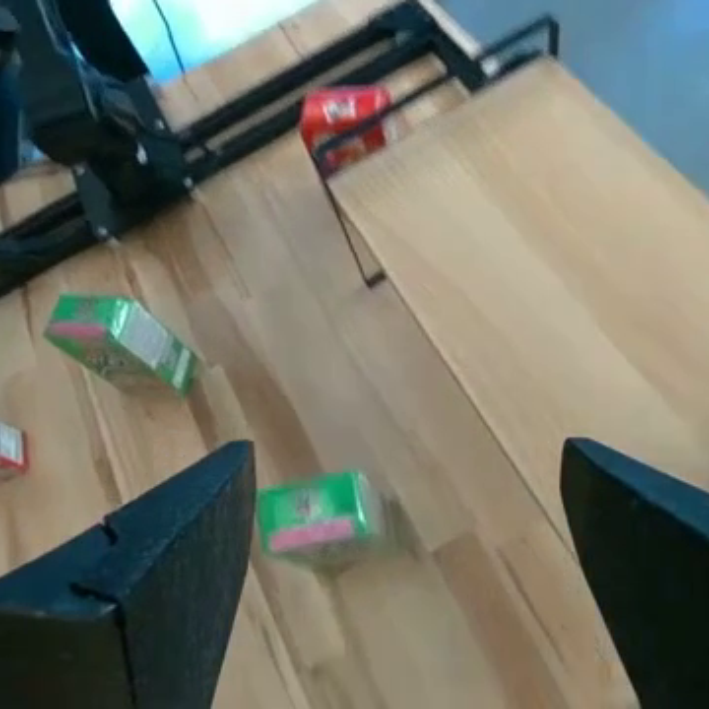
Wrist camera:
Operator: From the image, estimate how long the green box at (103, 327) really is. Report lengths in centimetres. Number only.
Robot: 13.4
